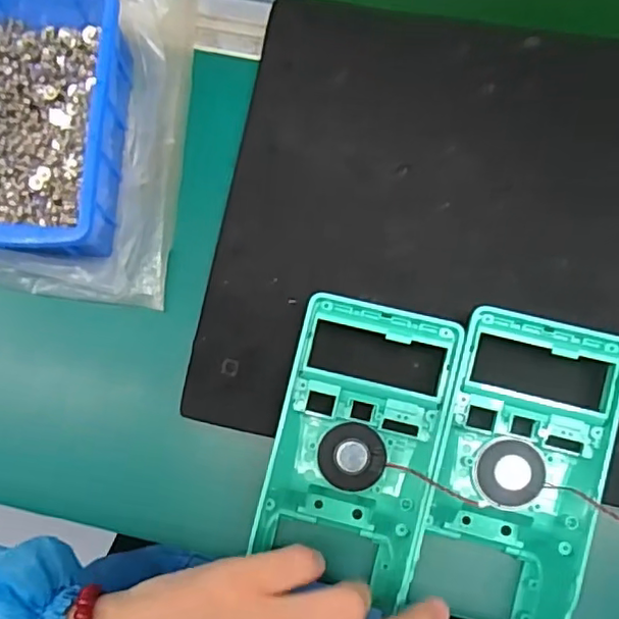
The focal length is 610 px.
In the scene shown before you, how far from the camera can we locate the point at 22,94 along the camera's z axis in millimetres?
388

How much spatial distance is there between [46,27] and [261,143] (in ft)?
0.487

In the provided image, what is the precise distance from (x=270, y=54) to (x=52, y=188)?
0.149m

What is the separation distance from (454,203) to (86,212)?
0.645 ft

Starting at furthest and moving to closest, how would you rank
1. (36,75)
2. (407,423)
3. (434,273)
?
(36,75) > (434,273) > (407,423)

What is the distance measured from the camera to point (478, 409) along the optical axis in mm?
306

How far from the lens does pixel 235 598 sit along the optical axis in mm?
245

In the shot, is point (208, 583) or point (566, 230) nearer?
point (208, 583)

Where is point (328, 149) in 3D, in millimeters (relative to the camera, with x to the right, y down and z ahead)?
(11, -87, 358)

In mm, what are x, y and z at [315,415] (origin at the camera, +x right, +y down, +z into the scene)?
(3, 56, 314)

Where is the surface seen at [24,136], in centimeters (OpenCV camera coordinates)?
(-17.3, -10.3, 38.6)

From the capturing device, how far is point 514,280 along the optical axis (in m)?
0.331

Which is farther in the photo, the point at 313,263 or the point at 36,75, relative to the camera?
the point at 36,75

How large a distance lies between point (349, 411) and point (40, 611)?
171 millimetres

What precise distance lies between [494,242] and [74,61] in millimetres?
266

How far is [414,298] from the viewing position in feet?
1.091

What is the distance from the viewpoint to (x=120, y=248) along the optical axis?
1.224ft

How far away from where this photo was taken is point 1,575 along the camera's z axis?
239 millimetres

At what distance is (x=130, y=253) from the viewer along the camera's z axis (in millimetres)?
371

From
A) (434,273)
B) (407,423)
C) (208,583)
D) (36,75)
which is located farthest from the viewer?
(36,75)

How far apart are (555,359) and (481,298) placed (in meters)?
0.049

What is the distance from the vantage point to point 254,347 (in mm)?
334

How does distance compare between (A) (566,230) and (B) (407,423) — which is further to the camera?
(A) (566,230)
